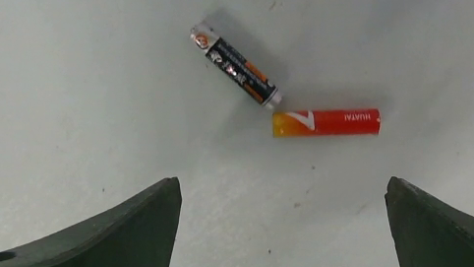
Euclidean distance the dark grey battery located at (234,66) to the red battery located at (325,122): 4.1 centimetres.
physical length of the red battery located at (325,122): 4.3 centimetres.
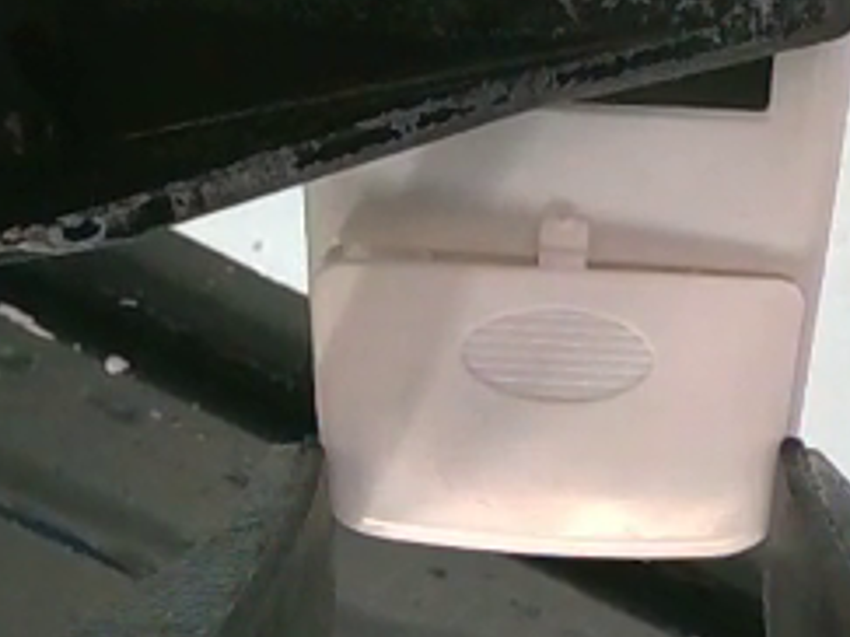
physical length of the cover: 5.0 centimetres.
